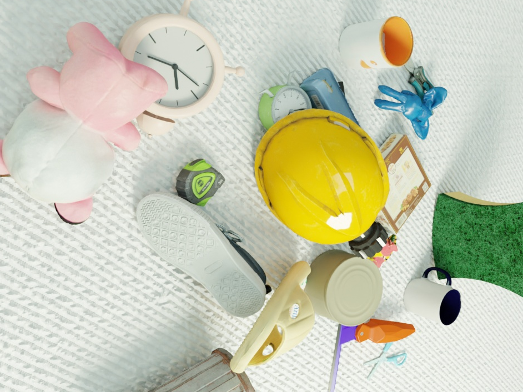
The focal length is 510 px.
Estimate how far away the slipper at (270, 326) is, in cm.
77.4
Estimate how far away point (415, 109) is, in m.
0.97
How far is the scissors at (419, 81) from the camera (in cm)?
104.8
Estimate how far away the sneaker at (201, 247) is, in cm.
74.1
